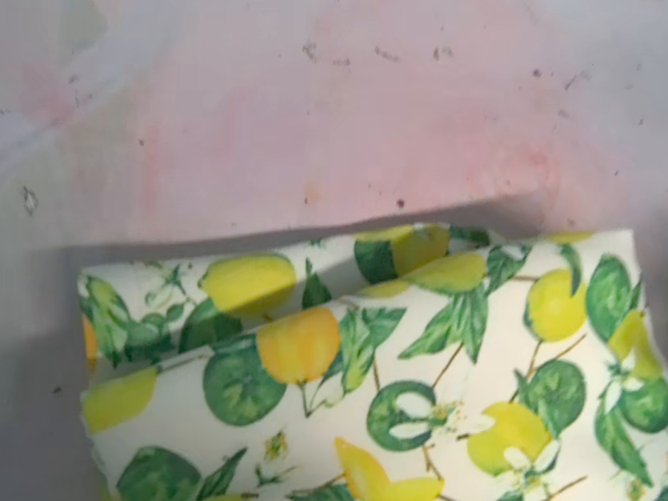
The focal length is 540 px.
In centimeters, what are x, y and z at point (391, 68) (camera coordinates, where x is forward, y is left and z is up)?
(21.8, -2.3, 6.4)

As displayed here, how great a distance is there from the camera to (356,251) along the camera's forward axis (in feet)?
0.548

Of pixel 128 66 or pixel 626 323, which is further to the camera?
pixel 128 66

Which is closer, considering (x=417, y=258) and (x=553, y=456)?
(x=553, y=456)

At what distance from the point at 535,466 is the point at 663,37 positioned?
226 mm

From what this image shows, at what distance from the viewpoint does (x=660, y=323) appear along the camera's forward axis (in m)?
0.206

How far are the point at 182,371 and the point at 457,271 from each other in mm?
77

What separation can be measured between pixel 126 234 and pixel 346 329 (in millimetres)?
75

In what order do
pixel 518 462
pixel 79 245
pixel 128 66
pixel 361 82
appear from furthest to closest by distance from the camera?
pixel 361 82 > pixel 128 66 > pixel 79 245 > pixel 518 462

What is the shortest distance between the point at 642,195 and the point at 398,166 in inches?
4.49

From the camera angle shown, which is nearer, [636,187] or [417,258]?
[417,258]

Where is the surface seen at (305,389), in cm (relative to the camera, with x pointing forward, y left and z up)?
(13.5, 0.7, -3.4)

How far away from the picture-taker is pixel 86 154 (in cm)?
17.8

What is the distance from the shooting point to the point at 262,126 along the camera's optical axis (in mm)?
196

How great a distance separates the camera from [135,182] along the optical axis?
17.8cm

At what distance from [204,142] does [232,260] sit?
5.0cm

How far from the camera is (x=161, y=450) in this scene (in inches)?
4.86

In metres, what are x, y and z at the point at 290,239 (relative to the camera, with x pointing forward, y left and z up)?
(0.183, 0.013, 0.002)

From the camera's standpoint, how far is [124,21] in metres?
0.198

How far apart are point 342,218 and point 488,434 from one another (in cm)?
8.5

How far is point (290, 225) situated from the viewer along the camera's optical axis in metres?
0.185

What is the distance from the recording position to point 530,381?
148 mm

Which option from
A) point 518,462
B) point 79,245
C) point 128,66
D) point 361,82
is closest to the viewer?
point 518,462
